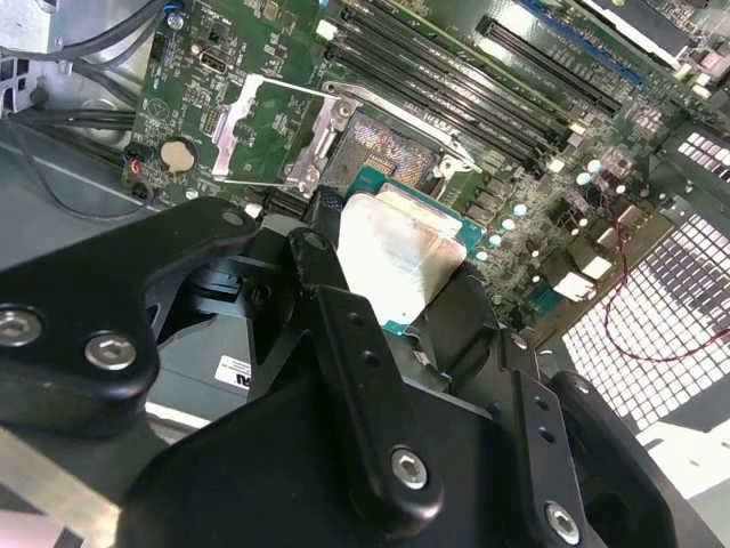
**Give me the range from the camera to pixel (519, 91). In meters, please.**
It's roughly 0.252 meters from the lens.

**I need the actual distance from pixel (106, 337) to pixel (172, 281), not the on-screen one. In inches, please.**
Approximately 0.9 inches.

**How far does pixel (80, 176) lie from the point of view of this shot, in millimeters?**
It's 283 millimeters away.

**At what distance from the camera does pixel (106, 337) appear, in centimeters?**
I'd estimate 6.2 centimeters.

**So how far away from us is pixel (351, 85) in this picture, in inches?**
Somewhere near 10.0 inches.

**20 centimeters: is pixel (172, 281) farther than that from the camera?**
No

